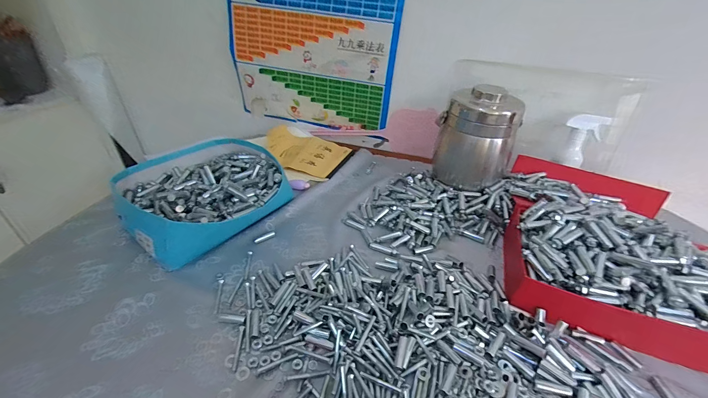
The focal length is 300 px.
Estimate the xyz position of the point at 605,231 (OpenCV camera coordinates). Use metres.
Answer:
(0.367, 0.048, 0.444)

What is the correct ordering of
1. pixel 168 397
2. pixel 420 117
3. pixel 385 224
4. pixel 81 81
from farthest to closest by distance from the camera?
1. pixel 81 81
2. pixel 420 117
3. pixel 385 224
4. pixel 168 397

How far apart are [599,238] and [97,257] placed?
79.7cm

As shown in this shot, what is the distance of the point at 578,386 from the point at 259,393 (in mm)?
375

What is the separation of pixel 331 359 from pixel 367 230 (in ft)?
0.85

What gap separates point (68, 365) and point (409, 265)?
0.47 m

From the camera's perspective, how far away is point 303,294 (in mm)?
463

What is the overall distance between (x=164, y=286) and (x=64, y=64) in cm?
103.9

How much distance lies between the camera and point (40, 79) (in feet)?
3.47

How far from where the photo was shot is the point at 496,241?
1.946ft

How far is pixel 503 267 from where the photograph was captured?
540 mm

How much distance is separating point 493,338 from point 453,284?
9.0cm

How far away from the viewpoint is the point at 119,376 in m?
0.37

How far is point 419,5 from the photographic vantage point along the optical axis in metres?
0.72

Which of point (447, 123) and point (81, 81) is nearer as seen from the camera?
point (447, 123)

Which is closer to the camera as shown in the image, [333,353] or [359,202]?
[333,353]

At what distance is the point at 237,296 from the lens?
1.523ft

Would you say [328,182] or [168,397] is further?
[328,182]

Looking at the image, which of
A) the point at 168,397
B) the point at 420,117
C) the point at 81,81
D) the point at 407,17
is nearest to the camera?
the point at 168,397

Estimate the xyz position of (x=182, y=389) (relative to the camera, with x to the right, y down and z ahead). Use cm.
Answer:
(-20.3, 22.5, 36.0)

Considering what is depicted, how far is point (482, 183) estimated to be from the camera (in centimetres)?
67.5

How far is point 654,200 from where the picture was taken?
638mm

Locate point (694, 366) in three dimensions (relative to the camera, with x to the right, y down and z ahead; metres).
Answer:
(0.452, 0.223, 0.404)
